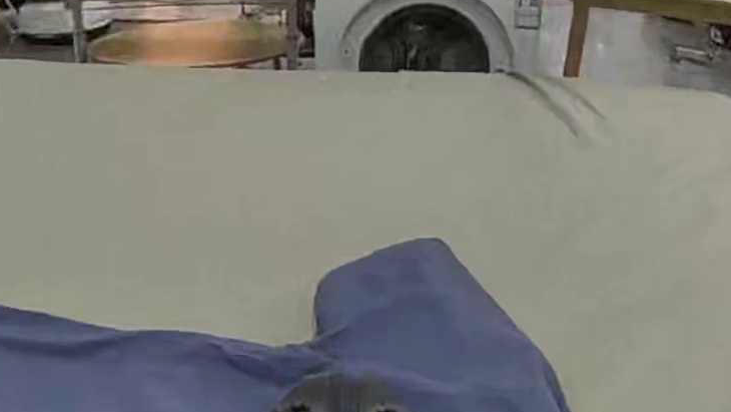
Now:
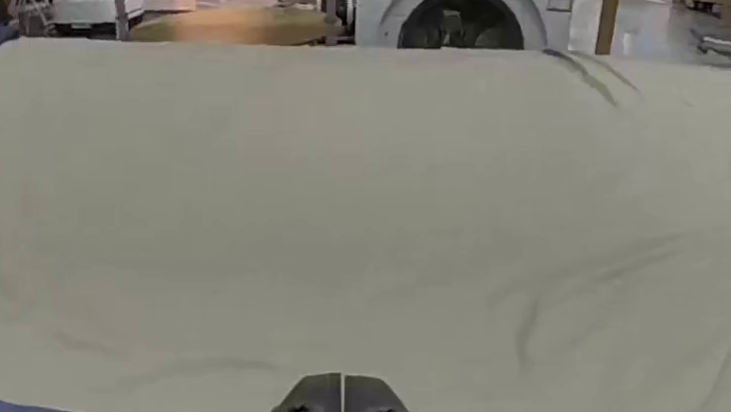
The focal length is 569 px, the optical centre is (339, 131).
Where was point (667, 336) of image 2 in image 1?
out of view
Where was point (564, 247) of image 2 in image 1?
[519, 315]
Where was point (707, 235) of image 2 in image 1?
[679, 294]
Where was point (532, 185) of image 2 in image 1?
[488, 238]
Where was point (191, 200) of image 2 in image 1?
[116, 258]
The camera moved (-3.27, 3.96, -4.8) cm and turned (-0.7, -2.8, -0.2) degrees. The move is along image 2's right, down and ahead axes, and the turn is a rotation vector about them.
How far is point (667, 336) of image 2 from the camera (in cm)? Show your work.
Same point in image 1: out of view, so can't triangulate
Estimated depth: about 34.3 cm
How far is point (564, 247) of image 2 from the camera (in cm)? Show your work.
Same point in image 1: (519, 315)
Lens distortion: too large to triangulate
Estimated depth: about 45.6 cm
